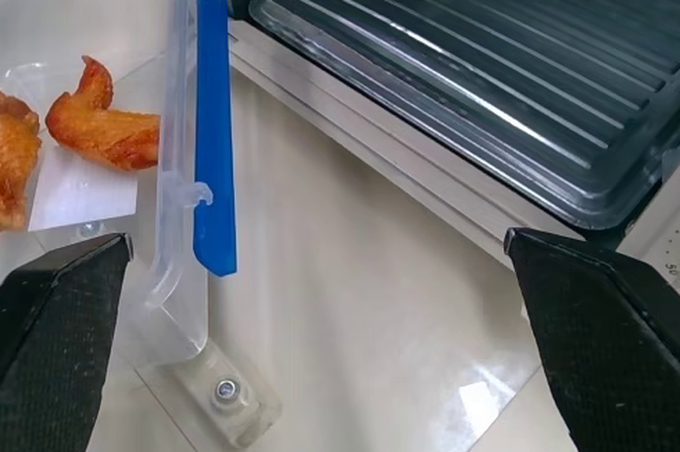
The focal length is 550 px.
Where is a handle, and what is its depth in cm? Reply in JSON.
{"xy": [214, 161], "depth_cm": 18.3}
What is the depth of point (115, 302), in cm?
9.5
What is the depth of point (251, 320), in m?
0.239
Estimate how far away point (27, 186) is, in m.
0.263
